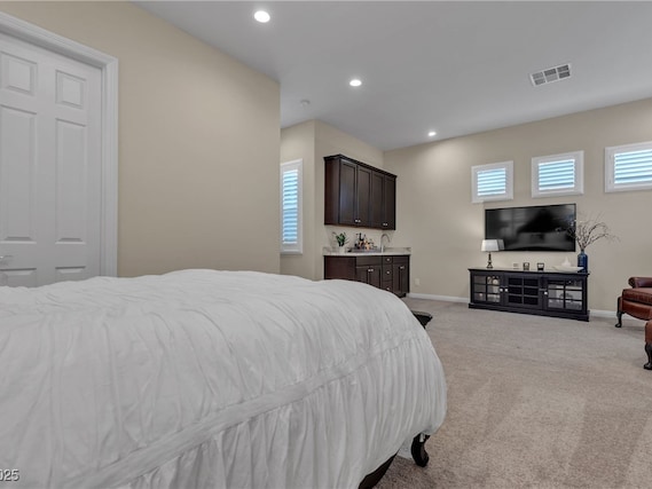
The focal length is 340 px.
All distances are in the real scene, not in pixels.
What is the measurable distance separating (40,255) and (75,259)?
20cm

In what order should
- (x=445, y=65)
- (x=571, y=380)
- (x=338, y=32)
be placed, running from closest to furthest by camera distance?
(x=571, y=380) < (x=338, y=32) < (x=445, y=65)

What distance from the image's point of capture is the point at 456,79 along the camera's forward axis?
410cm

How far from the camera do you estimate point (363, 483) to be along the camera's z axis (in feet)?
3.96

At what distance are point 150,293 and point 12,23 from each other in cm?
232

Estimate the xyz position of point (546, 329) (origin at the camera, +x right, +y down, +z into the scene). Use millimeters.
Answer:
(2657, 1026, 4133)

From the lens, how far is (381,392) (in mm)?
1111

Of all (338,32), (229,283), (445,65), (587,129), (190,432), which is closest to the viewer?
(190,432)

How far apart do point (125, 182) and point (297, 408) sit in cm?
259

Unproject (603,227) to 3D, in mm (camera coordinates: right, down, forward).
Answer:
(4016, -249, 4968)

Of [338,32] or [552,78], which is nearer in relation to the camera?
[338,32]

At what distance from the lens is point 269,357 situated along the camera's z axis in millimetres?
833

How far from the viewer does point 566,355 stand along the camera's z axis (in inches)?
123

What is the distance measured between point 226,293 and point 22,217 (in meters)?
2.06

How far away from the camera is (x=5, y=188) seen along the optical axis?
2.18 meters

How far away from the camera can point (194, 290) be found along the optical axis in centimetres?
128

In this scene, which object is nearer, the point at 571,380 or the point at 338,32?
the point at 571,380

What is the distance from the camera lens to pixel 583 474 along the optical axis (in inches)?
58.3

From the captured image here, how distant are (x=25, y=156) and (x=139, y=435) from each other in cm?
257

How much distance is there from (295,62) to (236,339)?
3637mm

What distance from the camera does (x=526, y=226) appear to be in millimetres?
5494

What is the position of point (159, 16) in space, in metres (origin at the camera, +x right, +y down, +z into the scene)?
(-1.45, -1.99, 2.93)

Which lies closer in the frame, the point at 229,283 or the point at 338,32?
the point at 229,283
